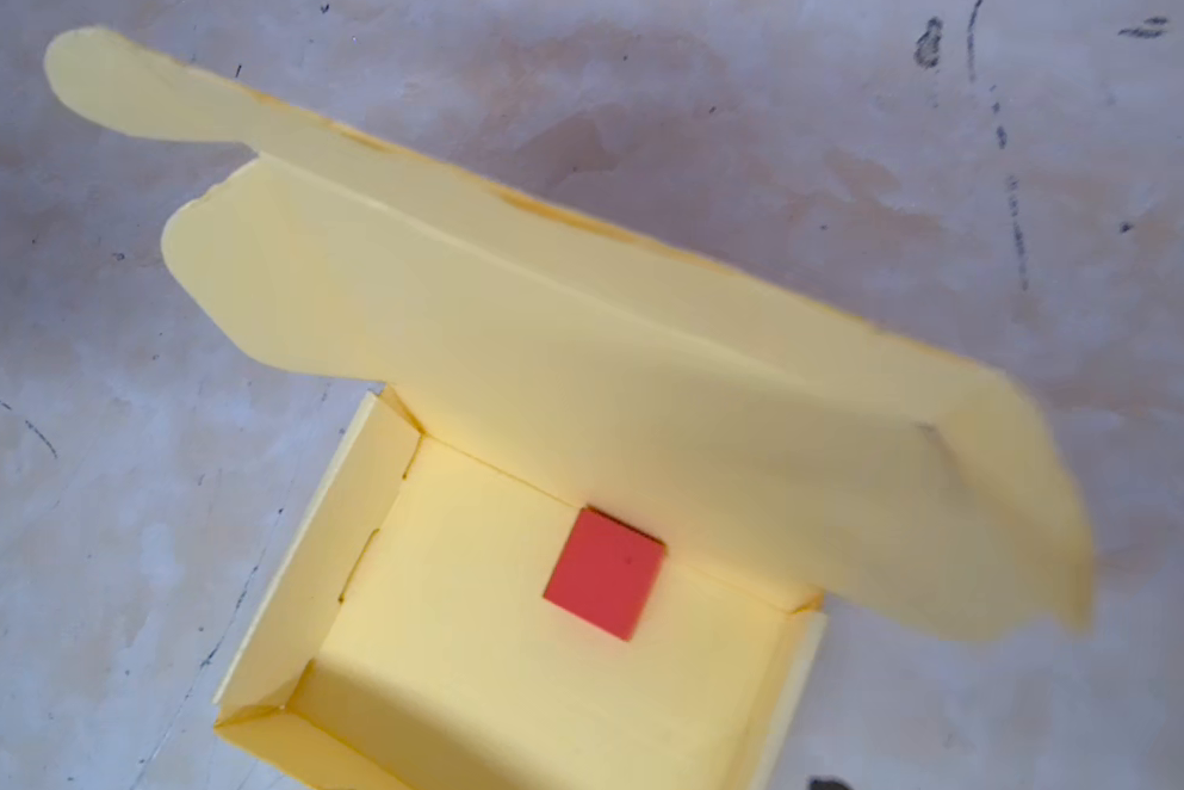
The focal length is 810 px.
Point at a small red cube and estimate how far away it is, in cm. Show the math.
Position in the image: (608, 563)
Endpoints: (561, 552), (648, 593)
Apparent size = sqrt((648 - 561)**2 + (593 - 552)**2) = 96 px
Real size ~ 3.0 cm
Distance = focal length * real size / apparent size = 810 * 3.0 / 96 = 25.3 cm
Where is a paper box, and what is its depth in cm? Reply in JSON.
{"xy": [545, 767], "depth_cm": 25.5}
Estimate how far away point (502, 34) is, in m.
0.350
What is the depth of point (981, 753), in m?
0.236
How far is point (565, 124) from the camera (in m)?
0.329
